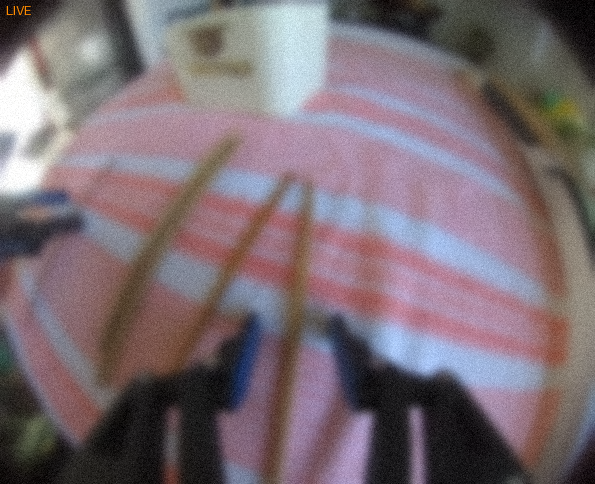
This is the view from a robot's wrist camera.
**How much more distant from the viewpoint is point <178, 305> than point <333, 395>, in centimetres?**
2.2cm

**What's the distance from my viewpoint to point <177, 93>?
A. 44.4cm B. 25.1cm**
B

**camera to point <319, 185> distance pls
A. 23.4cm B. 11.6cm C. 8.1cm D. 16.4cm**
D

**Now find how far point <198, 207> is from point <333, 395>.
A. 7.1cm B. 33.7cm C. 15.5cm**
C

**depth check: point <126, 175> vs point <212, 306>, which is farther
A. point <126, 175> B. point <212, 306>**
A

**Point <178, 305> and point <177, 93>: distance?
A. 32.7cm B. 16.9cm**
A

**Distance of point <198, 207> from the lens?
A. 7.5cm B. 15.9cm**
B

